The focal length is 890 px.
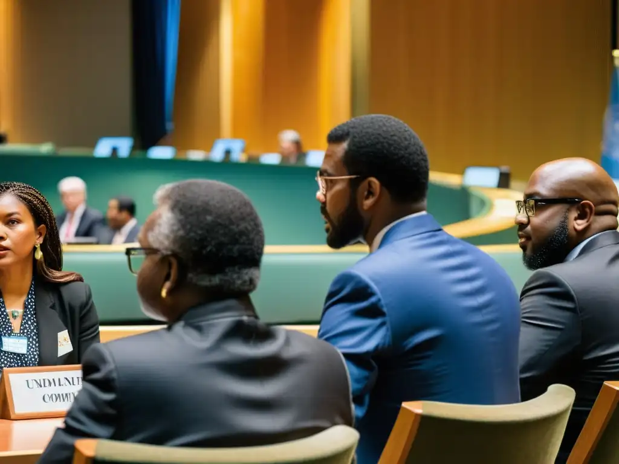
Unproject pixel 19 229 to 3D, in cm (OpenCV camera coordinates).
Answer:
(-88, -1, 270)

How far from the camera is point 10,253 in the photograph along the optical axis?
2658 mm

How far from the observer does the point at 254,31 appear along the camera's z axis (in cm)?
1519

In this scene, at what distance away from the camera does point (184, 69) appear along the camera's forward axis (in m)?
16.4

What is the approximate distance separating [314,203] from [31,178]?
316 cm

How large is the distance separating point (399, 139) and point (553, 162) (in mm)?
767

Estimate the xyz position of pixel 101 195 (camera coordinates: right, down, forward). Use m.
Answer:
(-2.22, -0.39, 9.52)

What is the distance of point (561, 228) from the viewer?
232 centimetres

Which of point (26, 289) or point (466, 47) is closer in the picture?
point (26, 289)

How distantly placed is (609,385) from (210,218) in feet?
2.94

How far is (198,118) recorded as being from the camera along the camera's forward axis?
632 inches

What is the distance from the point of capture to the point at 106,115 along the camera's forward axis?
1549cm

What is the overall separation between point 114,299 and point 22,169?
21.5ft

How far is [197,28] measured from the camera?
52.6 ft

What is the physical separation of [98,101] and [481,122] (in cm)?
684

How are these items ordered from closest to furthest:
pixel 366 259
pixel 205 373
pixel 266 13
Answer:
pixel 205 373
pixel 366 259
pixel 266 13

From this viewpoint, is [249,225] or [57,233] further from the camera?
[57,233]

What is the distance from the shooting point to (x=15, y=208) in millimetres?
2693

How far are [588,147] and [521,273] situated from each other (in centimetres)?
951

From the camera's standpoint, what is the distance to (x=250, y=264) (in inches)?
54.9

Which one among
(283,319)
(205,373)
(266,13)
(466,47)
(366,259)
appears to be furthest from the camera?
(266,13)

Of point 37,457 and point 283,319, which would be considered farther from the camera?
point 283,319

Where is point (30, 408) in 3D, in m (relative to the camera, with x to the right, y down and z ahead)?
(-0.64, 0.41, 2.06)
